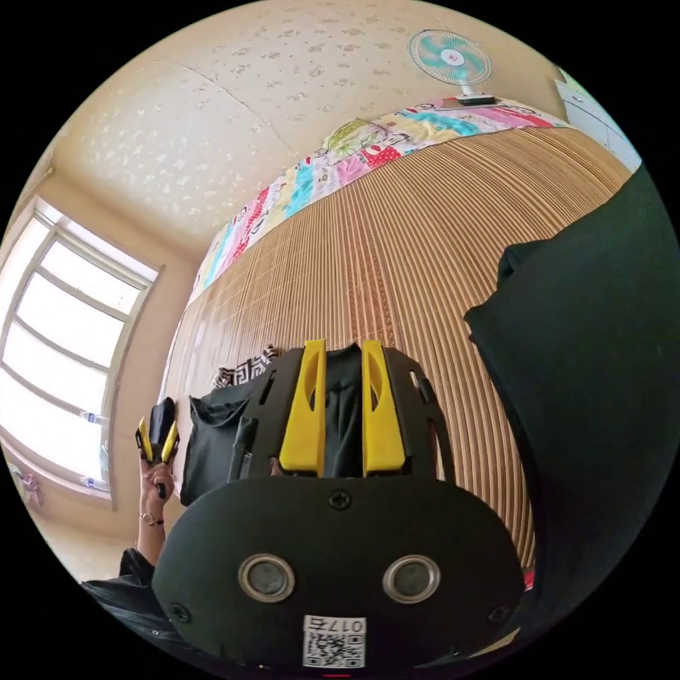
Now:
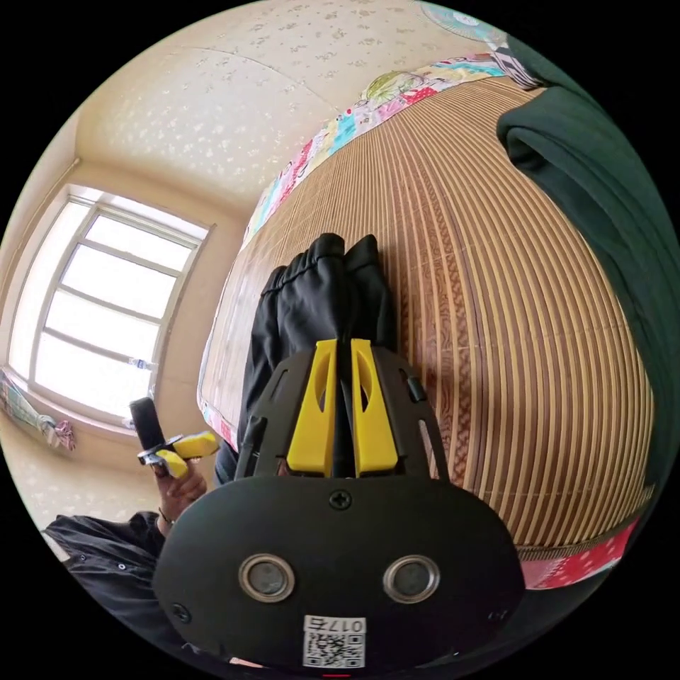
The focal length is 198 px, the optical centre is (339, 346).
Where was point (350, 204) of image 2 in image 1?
[311, 297]
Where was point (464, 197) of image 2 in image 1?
[421, 323]
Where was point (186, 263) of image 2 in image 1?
[134, 307]
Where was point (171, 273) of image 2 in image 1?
[119, 317]
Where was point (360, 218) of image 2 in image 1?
[322, 321]
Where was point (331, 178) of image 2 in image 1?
[288, 250]
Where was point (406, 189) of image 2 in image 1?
[367, 298]
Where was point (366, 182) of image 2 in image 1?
[326, 272]
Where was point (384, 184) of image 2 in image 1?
[345, 283]
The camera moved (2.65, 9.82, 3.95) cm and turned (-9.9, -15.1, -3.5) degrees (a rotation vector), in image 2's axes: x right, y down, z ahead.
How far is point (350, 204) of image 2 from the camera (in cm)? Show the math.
In image 1: (311, 297)
Lens distortion: too large to triangulate
Estimated depth ~ 29.4 cm
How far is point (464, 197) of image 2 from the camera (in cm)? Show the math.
In image 1: (421, 323)
Lens distortion: too large to triangulate
Estimated depth ~ 14.6 cm
